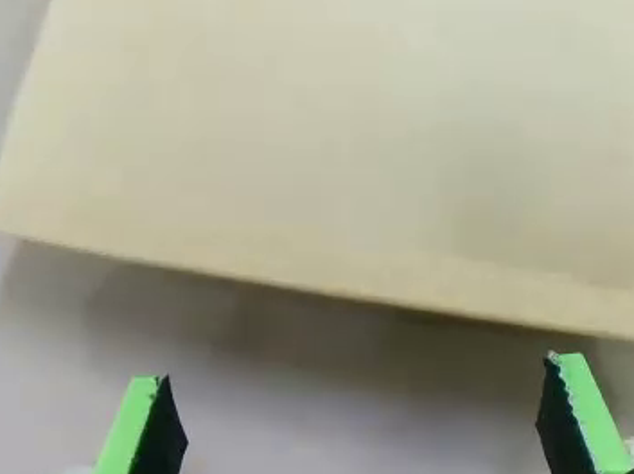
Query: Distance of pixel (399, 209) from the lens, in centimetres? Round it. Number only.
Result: 18
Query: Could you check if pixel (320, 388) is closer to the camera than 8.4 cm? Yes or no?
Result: no
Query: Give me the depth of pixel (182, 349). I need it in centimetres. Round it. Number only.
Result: 21
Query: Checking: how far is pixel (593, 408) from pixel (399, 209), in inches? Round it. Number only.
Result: 3
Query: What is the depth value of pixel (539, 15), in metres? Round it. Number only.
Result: 0.19
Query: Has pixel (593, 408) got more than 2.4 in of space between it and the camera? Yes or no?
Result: yes
